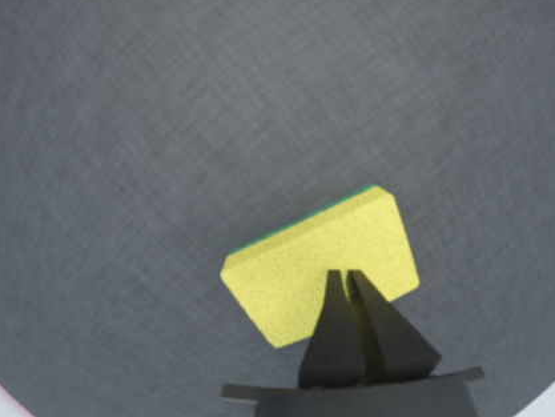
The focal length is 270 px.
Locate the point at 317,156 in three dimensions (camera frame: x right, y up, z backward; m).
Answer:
(0.022, 0.029, -0.145)

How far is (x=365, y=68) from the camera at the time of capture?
0.425 feet

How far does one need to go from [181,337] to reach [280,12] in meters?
0.232

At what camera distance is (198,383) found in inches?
8.03

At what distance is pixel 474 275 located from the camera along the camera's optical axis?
0.170 metres

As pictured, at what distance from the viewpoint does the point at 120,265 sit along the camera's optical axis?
16.7 centimetres

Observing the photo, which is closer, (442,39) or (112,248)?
(442,39)

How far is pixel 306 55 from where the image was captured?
0.421 ft

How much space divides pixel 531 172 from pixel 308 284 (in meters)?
0.199

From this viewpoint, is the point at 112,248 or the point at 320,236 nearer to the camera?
the point at 320,236

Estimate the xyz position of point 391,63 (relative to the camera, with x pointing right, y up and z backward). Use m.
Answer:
(0.064, 0.084, -0.128)

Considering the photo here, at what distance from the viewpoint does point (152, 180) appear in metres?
0.149

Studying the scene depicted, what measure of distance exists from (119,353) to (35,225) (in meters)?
0.138

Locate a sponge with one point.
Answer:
(304, 257)

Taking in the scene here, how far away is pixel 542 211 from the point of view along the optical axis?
153 mm

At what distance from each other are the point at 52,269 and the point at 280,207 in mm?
205

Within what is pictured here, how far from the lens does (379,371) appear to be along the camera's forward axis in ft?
0.214
